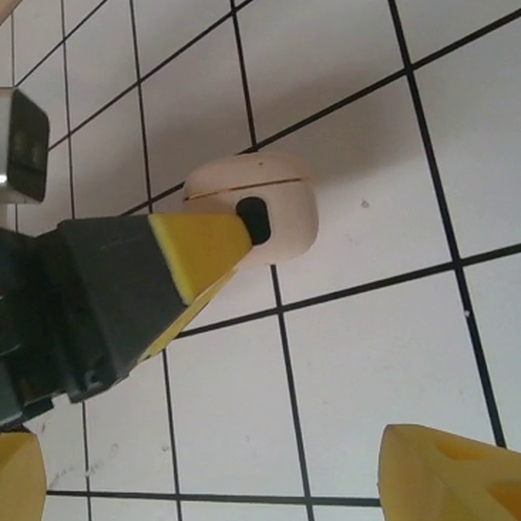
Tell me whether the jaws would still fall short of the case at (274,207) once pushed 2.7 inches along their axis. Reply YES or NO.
YES

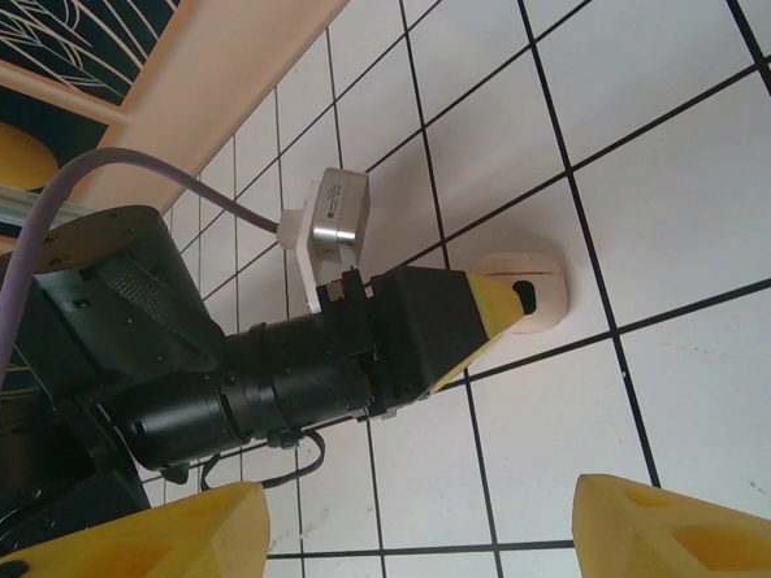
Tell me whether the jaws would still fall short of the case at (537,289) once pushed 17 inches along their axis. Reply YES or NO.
NO

